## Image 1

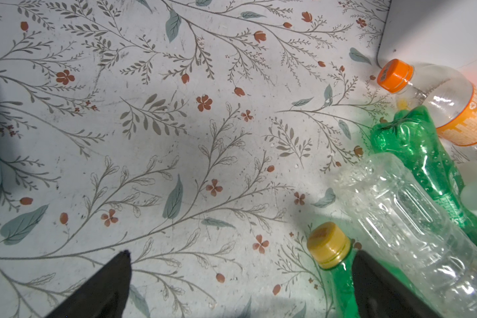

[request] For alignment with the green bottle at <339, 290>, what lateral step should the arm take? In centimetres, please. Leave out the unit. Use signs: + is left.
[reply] -7.6
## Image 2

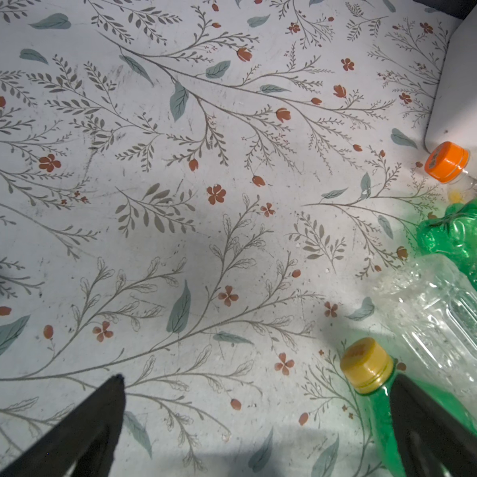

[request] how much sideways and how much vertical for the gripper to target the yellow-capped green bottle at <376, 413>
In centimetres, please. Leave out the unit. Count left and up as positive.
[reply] (-7.7, -8.1)
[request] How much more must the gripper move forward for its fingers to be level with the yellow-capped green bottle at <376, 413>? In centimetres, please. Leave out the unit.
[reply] 4.3
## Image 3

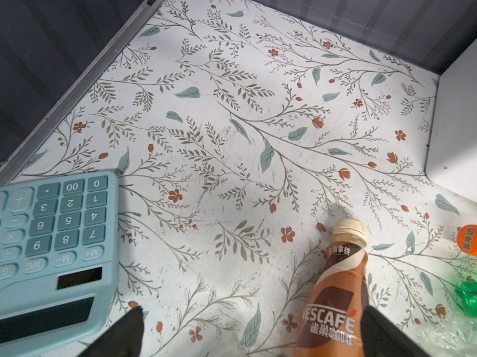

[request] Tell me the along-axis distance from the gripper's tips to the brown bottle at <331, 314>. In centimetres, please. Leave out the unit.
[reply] 5.2
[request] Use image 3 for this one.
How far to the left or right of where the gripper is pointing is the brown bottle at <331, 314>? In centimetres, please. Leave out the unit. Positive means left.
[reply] -6.4
